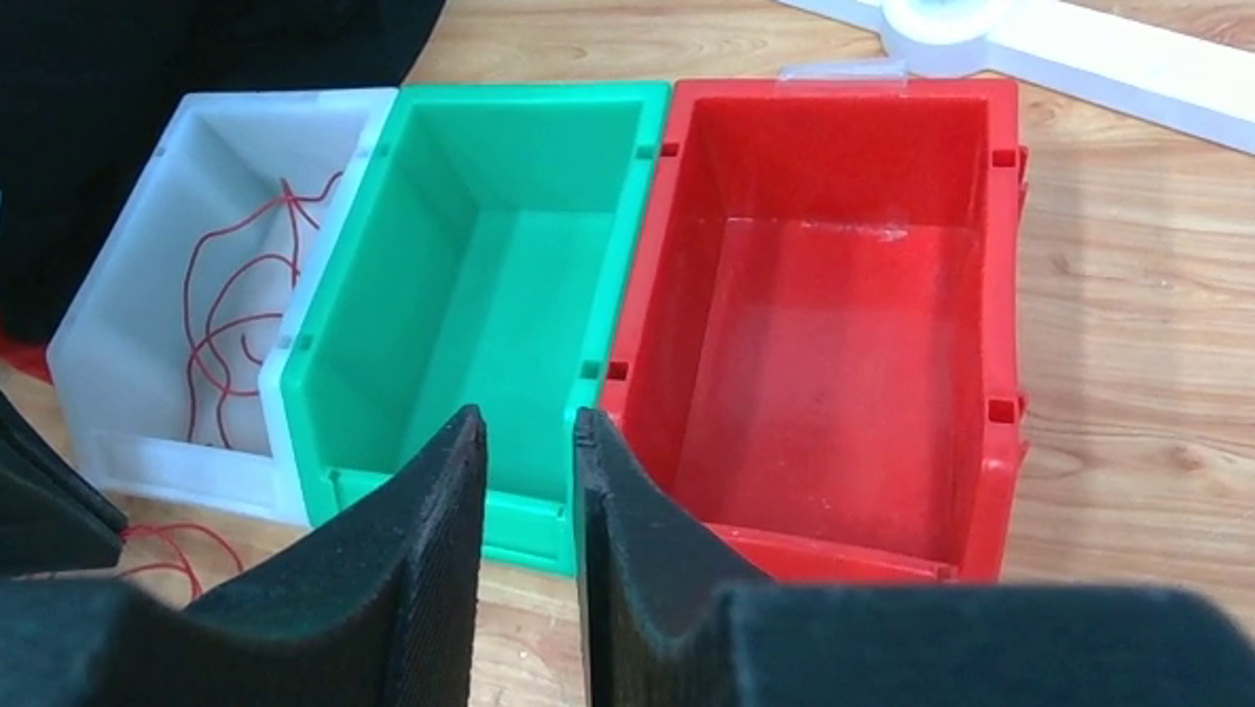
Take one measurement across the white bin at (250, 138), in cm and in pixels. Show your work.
True size ≈ 18.4 cm
Edges: (165, 499), (248, 94)
Size in pixels = √((248 - 165)² + (499 - 94)²) = 413 px
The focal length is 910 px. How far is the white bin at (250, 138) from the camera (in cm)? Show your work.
Distance = focal length · true size / size in pixels = 910 · 18.4 / 413 = 40.5 cm
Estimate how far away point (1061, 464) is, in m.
0.31
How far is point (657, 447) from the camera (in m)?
0.32
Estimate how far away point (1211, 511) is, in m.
0.29
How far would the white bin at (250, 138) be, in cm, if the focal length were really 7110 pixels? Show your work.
Distance = focal length · true size / size in pixels = 7110 · 18.4 / 413 = 316.8 cm
